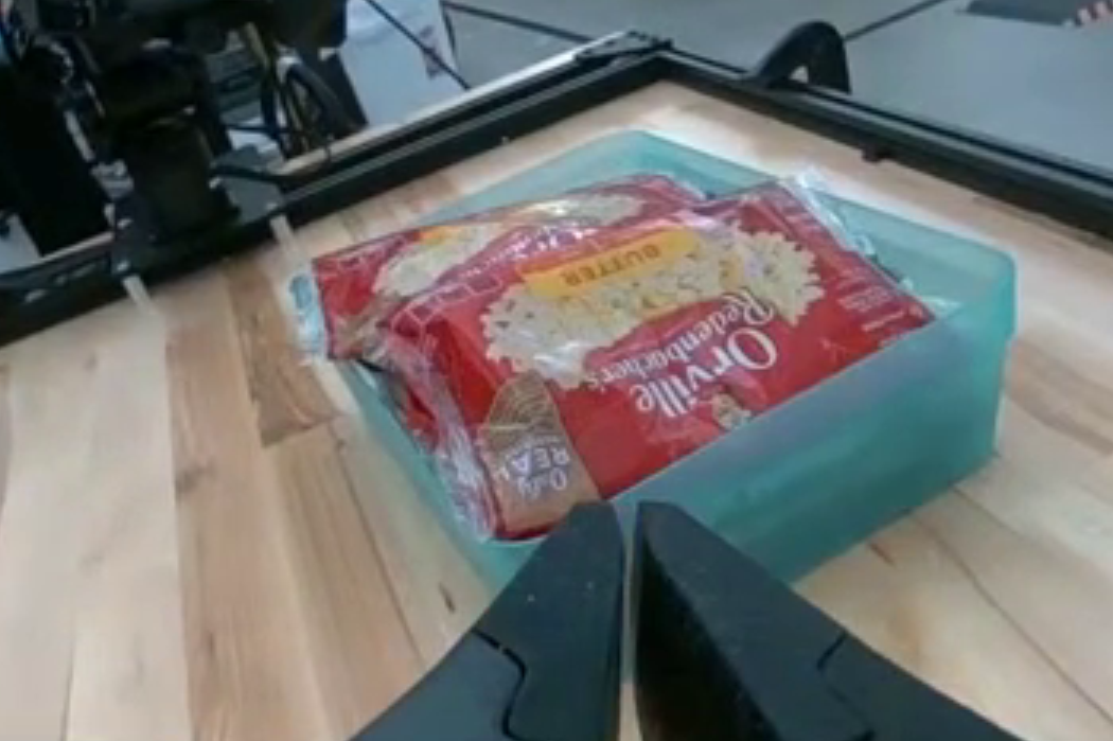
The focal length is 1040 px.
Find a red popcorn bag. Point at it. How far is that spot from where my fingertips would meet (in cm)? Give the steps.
Where the fingertips would meet: pixel (634, 554), depth ≈ 10.9 cm
Red popcorn bag: pixel (596, 348), depth ≈ 31.9 cm
Ahead = object depth - fingertip depth = 31.9 - 10.9 = 21.0 cm
Right of the fingertips ≈ 0.9 cm
Down from the fingertips ≈ -2.7 cm
Total distance = √(ahead² + right² + down²) = √(21.0² + 0.9² + (-2.7)²) = 21.2 cm
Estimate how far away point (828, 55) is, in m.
0.69
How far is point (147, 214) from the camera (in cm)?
72.4
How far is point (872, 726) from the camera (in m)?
0.06
